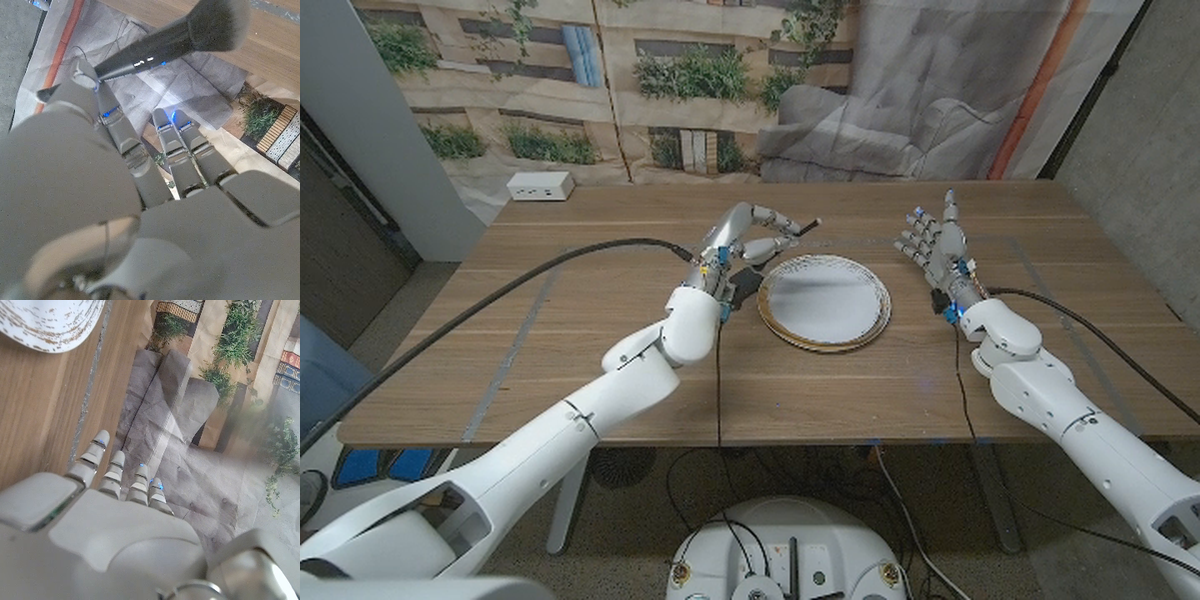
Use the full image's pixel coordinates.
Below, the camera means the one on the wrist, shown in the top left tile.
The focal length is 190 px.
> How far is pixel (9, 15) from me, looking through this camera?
27.4 in.
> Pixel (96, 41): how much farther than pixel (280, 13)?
17.1 in.
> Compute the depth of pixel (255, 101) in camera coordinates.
18.4 in.
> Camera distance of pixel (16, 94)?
32.7 in.
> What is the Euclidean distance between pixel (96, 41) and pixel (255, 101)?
21.7 in.
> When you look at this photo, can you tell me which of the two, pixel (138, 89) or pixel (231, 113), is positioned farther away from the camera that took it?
Pixel (138, 89).
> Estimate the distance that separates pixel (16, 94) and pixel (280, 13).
37.3 in.
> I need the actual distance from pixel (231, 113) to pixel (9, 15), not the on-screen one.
32.2 in.
